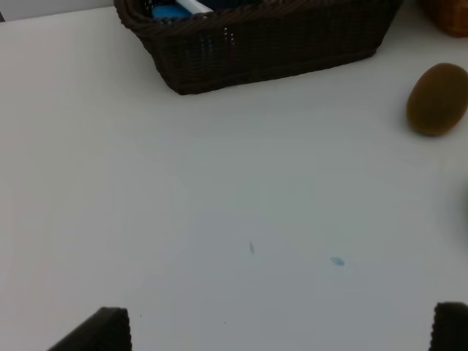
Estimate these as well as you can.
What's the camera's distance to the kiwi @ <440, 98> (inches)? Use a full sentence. The kiwi @ <440, 98> has a depth from the camera of 18.3 inches.
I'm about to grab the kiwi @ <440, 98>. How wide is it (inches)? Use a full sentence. In reality, the kiwi @ <440, 98> is 2.1 inches wide.
